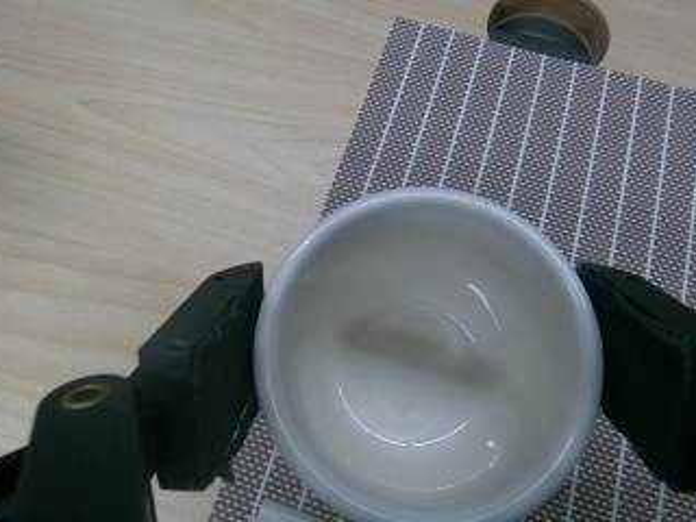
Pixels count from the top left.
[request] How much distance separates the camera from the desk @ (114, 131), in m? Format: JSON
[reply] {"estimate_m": 0.187}
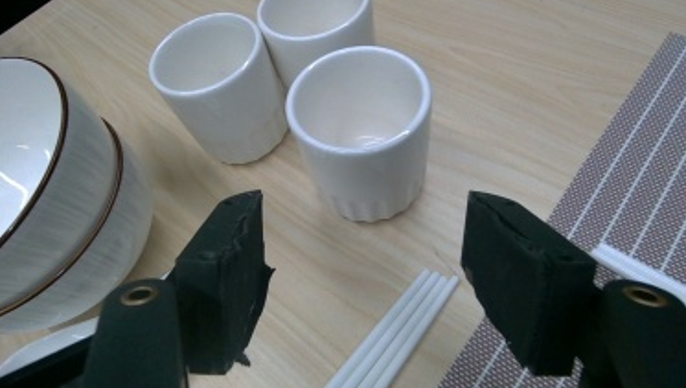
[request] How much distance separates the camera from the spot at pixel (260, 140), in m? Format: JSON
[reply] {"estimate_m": 0.233}
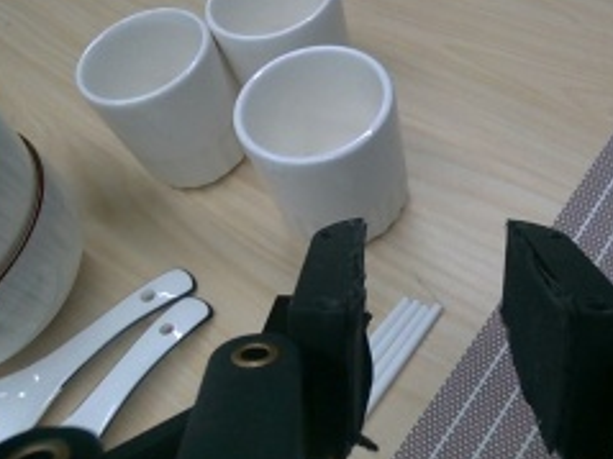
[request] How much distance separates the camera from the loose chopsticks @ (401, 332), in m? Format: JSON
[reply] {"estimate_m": 0.229}
